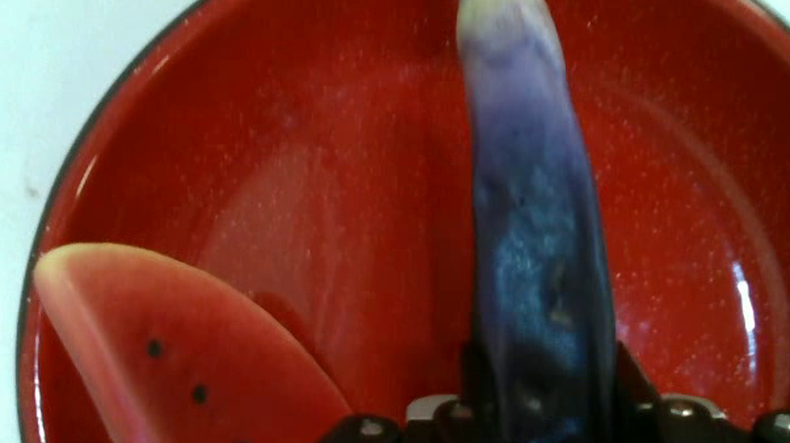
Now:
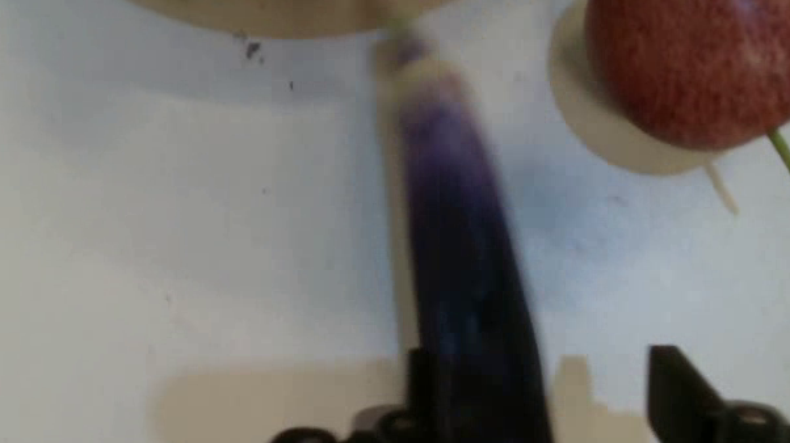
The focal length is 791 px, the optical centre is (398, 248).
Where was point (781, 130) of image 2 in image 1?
out of view
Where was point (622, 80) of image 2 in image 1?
out of view
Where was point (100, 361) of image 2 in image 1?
out of view
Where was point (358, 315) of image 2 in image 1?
out of view
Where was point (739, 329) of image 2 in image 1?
out of view
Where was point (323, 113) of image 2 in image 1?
out of view
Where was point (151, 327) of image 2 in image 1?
out of view
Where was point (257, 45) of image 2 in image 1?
out of view
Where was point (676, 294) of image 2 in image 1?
out of view
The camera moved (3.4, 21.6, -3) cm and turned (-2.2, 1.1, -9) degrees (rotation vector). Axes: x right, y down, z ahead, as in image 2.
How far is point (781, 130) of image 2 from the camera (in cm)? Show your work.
Same point in image 1: out of view, so can't triangulate
Estimated depth ≈ 25.3 cm
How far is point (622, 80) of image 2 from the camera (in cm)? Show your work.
Same point in image 1: out of view, so can't triangulate
Estimated depth ≈ 22.0 cm
